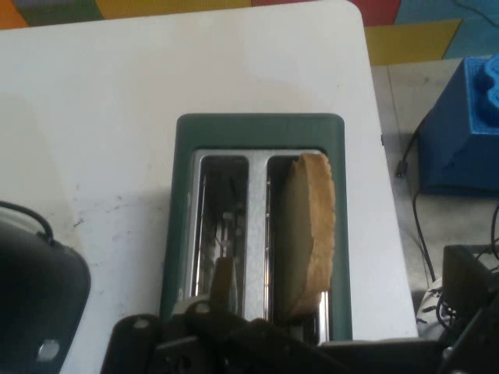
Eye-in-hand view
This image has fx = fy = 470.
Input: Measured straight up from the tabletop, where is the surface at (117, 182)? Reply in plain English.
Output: It's 0.0cm up.
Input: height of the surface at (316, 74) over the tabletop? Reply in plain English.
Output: It's 0.0cm up.
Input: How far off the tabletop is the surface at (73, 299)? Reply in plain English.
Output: Its height is 3.1cm.
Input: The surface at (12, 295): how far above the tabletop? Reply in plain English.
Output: Its height is 12.3cm.
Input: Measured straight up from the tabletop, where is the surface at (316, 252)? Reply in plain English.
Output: Its height is 20.7cm.
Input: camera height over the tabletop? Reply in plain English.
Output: It's 47.6cm up.
